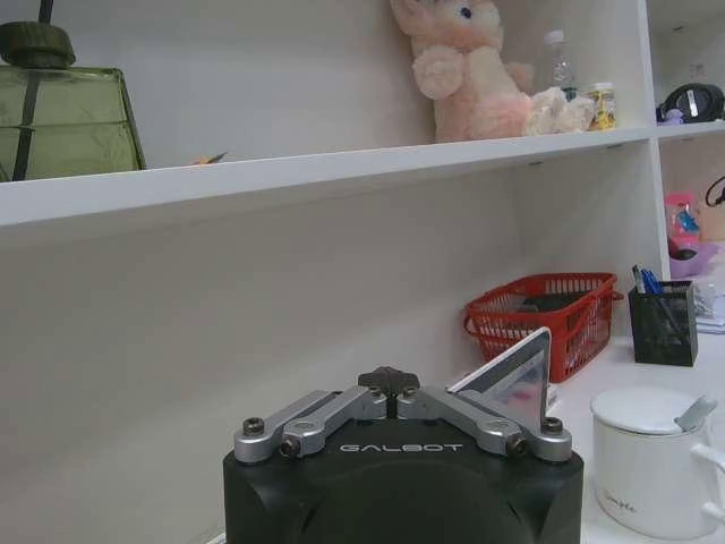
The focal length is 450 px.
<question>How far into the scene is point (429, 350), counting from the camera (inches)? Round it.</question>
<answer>28 inches</answer>
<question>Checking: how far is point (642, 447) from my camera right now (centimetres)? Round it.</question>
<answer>35 centimetres</answer>
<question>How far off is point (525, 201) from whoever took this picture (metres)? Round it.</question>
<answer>0.86 metres</answer>
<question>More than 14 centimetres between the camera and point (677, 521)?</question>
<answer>yep</answer>
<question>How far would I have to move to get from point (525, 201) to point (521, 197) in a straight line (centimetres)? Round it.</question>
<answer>1 centimetre</answer>
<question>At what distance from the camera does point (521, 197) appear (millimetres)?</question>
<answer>868 millimetres</answer>
